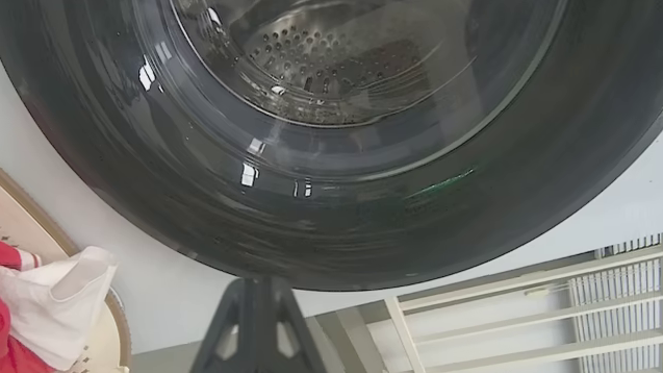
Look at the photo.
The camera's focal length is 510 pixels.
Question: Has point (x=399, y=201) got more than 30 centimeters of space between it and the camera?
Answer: Yep

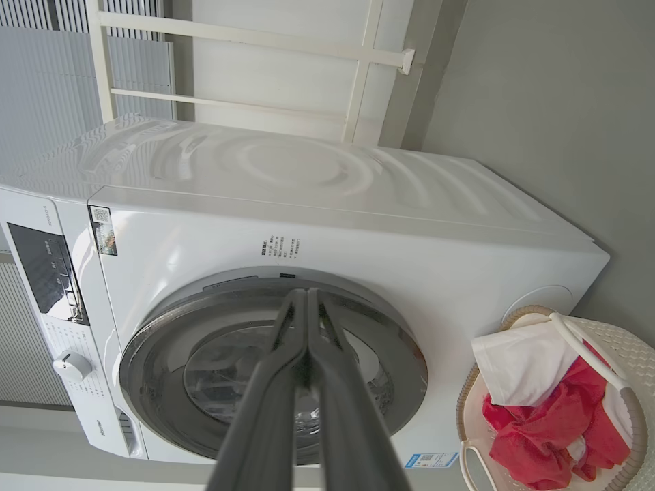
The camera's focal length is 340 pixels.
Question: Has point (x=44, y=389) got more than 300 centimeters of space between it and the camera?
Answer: Nope

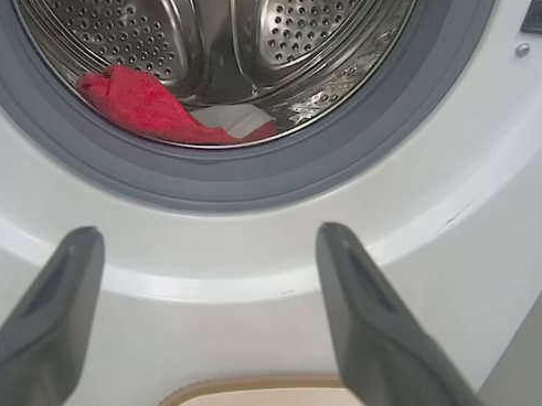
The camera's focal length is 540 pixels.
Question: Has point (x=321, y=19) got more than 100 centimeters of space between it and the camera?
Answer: Nope

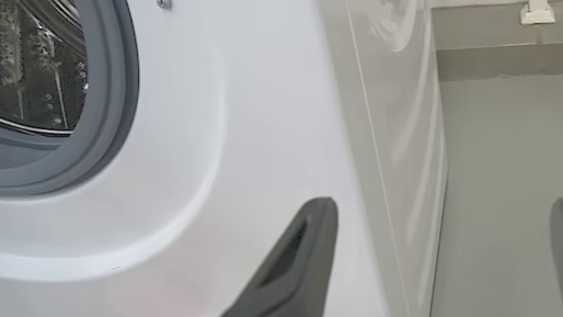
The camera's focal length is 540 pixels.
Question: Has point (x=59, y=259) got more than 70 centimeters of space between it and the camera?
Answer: Nope

